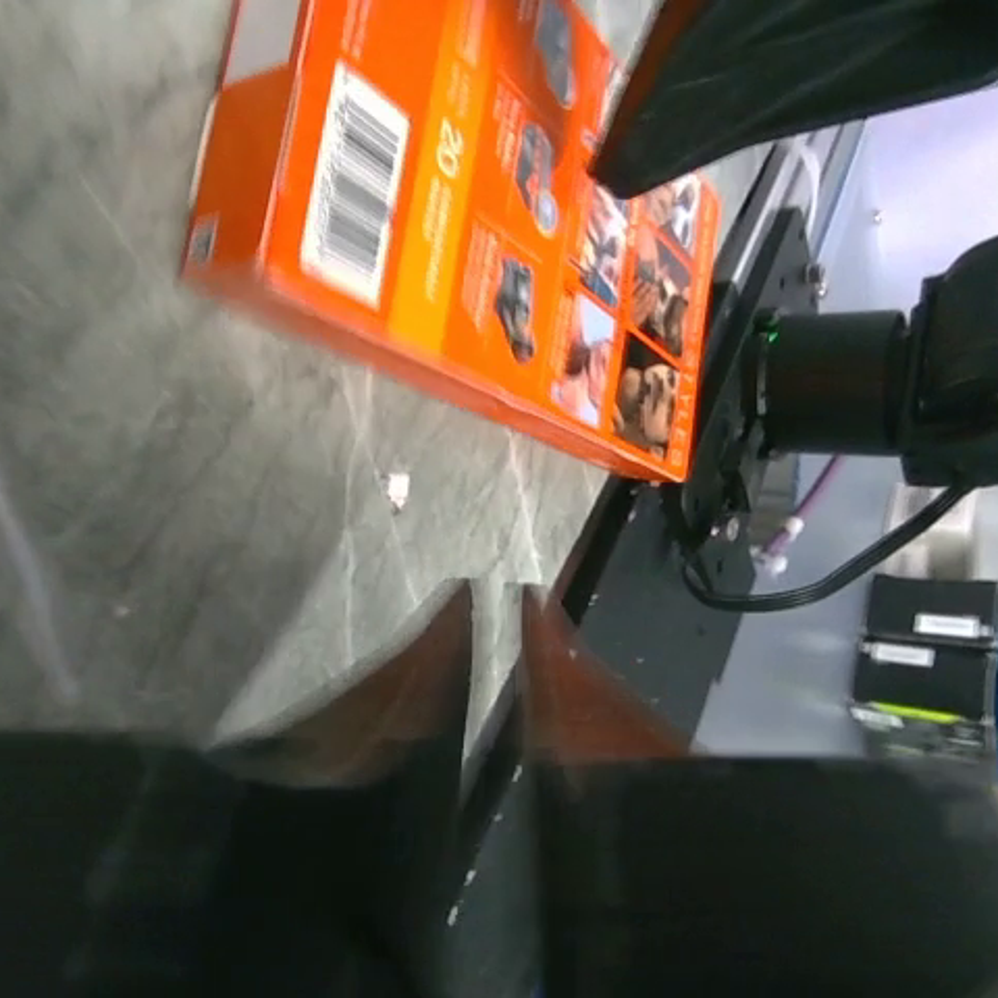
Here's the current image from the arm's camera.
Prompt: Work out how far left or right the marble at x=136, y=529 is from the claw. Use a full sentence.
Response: The side-to-side move that centers the gripper on the marble at x=136, y=529 is 0.060 meters left.

